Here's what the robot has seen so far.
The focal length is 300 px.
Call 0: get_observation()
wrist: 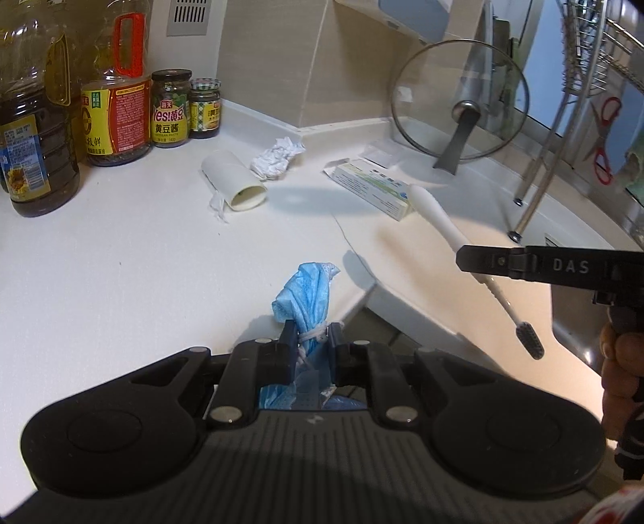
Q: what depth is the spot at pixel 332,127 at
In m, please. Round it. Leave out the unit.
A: 0.47
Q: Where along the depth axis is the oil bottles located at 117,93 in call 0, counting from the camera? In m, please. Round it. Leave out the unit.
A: 0.29
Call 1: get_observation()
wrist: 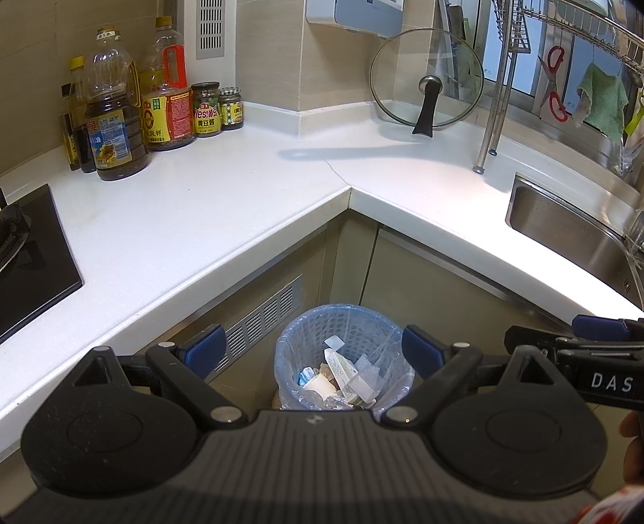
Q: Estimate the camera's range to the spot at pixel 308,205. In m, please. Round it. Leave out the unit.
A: 0.40
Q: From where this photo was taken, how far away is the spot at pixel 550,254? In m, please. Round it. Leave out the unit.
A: 0.36
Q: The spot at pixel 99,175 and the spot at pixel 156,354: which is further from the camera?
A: spot at pixel 99,175
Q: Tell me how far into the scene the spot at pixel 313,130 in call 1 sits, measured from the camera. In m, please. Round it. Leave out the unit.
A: 0.63
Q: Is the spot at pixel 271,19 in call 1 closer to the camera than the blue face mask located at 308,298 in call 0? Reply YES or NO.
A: NO
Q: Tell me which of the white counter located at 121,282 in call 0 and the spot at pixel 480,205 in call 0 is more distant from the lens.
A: spot at pixel 480,205 in call 0
